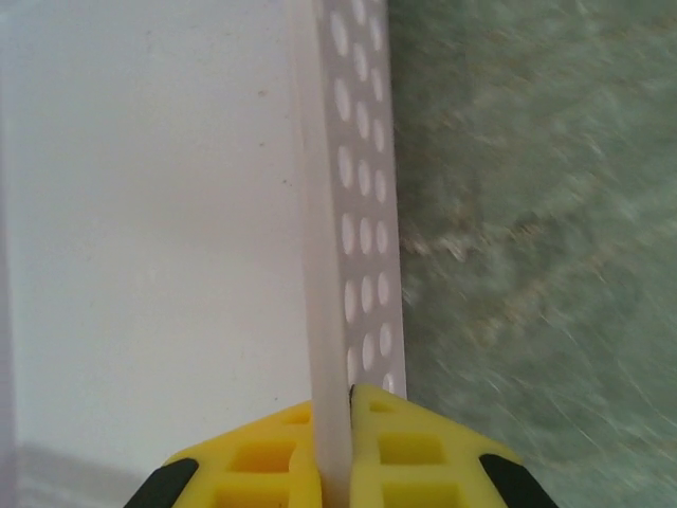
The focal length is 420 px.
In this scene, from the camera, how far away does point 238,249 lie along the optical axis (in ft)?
0.635

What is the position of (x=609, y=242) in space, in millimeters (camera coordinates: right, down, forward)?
(89, -4, 132)

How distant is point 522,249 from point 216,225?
5.26 inches

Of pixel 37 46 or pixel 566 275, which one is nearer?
pixel 566 275

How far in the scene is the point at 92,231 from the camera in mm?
235

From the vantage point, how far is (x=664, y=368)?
0.416 feet

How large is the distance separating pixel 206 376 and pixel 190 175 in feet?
0.325

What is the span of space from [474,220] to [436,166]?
0.025m

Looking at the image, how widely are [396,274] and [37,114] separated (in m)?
0.245

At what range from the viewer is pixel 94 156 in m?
0.232

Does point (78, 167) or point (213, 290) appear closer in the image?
point (213, 290)

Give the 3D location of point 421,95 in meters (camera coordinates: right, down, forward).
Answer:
(0.034, -0.061, 0.158)

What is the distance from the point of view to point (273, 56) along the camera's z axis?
0.184 metres

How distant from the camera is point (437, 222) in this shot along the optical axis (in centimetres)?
15.6

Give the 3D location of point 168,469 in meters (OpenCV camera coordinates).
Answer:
(-0.025, 0.032, 0.062)

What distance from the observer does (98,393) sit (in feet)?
0.776

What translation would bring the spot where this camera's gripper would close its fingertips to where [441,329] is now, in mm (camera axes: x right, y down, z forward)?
(40, -7, 63)

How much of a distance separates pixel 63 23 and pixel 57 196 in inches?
3.94

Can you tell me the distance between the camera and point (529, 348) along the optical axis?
143 mm

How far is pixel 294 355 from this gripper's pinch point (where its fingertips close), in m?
0.091

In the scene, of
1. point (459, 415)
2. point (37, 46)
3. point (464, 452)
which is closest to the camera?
point (464, 452)

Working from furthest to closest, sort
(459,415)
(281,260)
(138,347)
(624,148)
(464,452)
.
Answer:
(138,347) > (281,260) > (459,415) > (624,148) > (464,452)

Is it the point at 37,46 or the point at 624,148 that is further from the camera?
the point at 37,46

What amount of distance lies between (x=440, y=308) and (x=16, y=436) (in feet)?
0.950

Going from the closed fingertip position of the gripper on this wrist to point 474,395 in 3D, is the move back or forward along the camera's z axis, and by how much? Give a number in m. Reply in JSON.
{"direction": "forward", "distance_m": 0.058}

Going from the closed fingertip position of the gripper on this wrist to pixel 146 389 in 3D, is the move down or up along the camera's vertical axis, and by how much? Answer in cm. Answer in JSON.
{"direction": "down", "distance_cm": 3.7}

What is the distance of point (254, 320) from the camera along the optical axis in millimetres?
190
